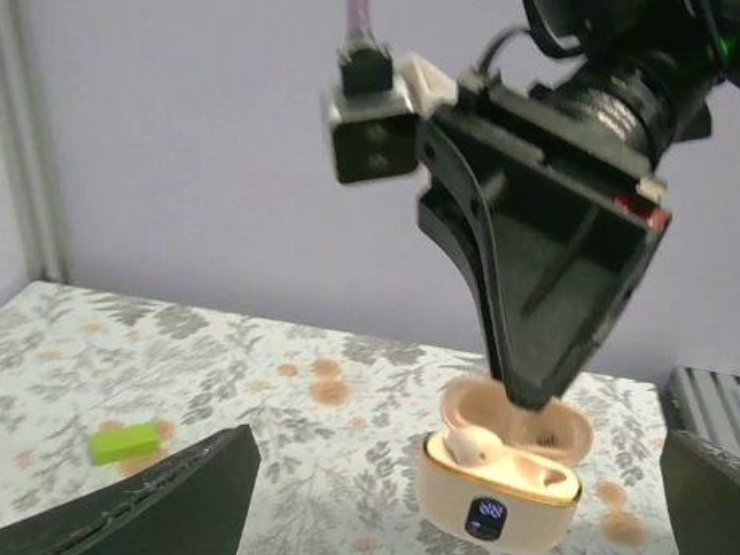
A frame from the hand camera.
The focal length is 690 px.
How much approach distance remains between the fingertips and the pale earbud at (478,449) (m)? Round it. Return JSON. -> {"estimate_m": 0.04}
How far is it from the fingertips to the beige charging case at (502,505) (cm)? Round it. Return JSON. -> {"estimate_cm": 8}
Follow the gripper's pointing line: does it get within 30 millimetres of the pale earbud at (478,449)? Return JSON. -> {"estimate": false}
